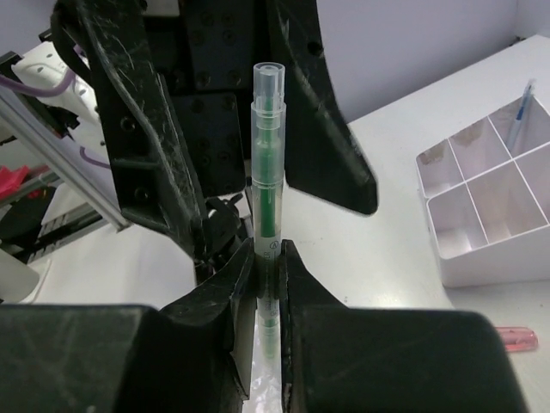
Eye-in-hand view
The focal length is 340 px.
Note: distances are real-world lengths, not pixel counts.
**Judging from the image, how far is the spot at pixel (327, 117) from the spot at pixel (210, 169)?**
~69 millimetres

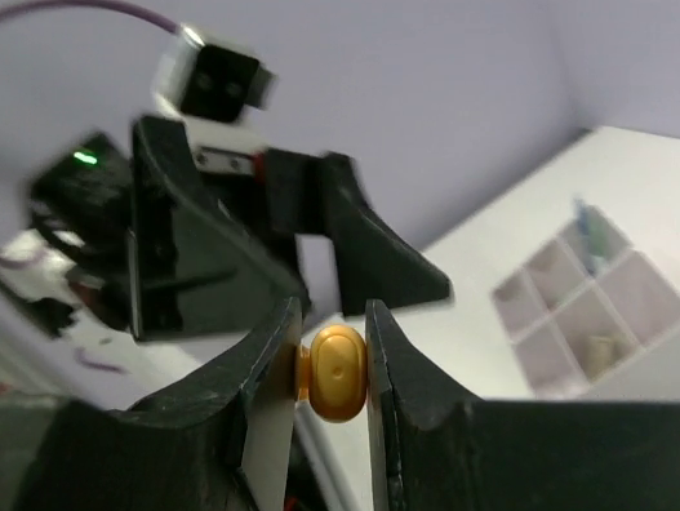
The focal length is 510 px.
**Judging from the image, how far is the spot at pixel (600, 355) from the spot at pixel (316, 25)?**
~577 millimetres

